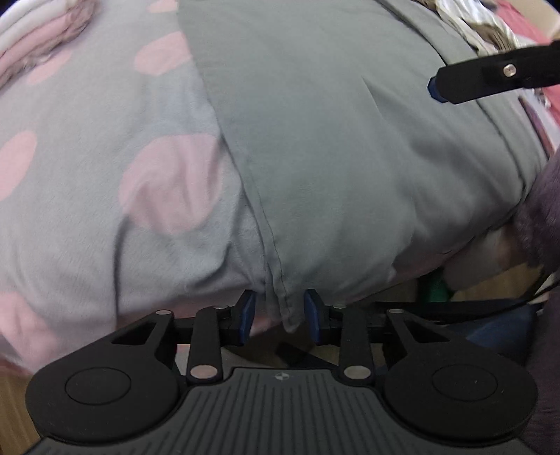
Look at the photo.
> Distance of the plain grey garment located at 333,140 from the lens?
0.169 m
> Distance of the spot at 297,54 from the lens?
0.196 m
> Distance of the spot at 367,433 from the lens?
0.039 m
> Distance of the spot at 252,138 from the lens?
0.162 m
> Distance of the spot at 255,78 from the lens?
0.181 m
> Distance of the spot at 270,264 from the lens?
0.142 m
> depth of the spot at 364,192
0.162 m
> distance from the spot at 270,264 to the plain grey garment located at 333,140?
0.094 m
